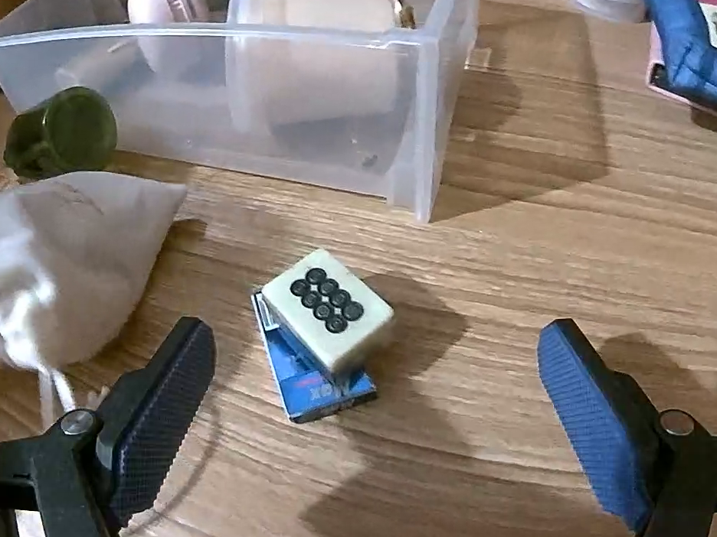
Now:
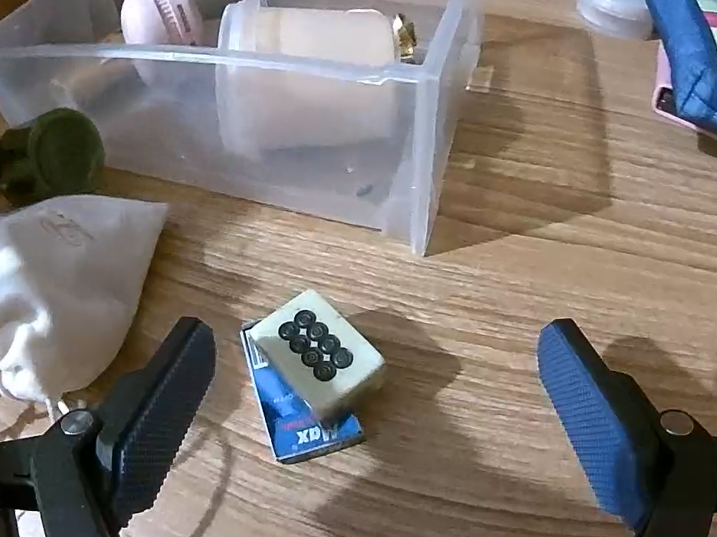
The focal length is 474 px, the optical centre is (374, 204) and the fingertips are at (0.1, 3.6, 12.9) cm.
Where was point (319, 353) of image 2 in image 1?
[330, 307]
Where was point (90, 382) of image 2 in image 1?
[96, 354]
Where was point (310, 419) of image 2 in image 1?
[322, 377]
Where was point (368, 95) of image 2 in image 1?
[371, 62]
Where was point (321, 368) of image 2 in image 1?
[332, 321]
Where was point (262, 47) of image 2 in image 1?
[269, 21]
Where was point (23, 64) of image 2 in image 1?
[32, 50]
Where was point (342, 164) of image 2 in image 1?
[347, 135]
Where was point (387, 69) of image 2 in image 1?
[390, 34]
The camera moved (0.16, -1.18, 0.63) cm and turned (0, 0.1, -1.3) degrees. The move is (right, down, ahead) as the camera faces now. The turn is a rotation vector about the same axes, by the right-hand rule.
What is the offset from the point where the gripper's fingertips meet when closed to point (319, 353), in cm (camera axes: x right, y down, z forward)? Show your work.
Match in image 1: (330, 307)
Lens distortion: small
Corrected for the turn = (330, 307) rotated by (0, -0.1, 1.3) degrees = (327, 306)
Shift in y = 306 - 353 = -47 px
Pixels from centre = 306 - 204 = 102 px
Depth = (focal length × move down - pixels from centre × move ahead) / shift = (474 × (-1.18) - 102 × 0.63) / (-47) = (-559.32 - 64.26) / (-47) = -623.58 / (-47) = 13.3 cm
Right of the camera ≈ -1.6 cm
Down from the camera ≈ 4.4 cm
From the fingertips = (right, down, depth) - fingertips = (-1.6, 4.4, 13.3) - (0.1, 3.6, 12.9) = (-1.7, 0.8, 0.4) cm
Would the fingertips close on that exact spot? yes
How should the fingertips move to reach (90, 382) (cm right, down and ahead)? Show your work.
Match in image 1: (96, 354)
Lens distortion: too large to triangulate
Depth by eye ≈ 13.1 cm
Right of the camera ≈ -9.6 cm
Down from the camera ≈ 6.1 cm
From the fingertips = (right, down, depth) - fingertips = (-9.6, 6.1, 13.1) - (0.1, 3.6, 12.9) = (-9.7, 2.5, 0.2) cm
Would the fingertips close on that exact spot? no
